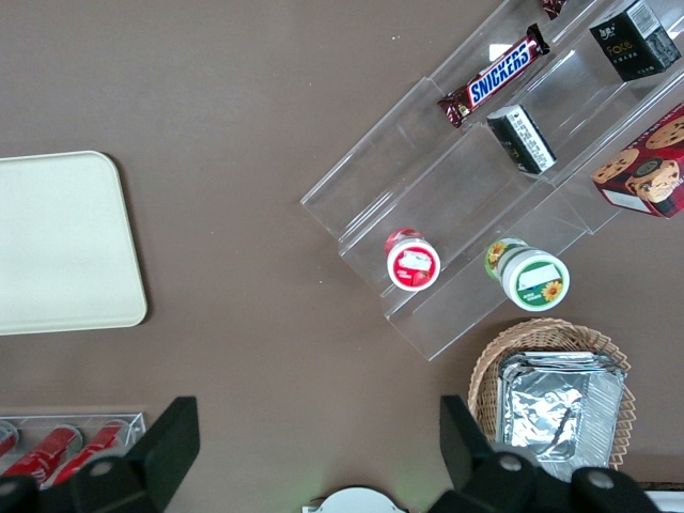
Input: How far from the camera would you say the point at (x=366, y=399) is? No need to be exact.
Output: 672 millimeters
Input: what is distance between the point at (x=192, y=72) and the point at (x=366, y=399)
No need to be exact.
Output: 533 millimeters
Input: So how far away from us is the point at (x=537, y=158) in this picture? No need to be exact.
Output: 434 millimeters
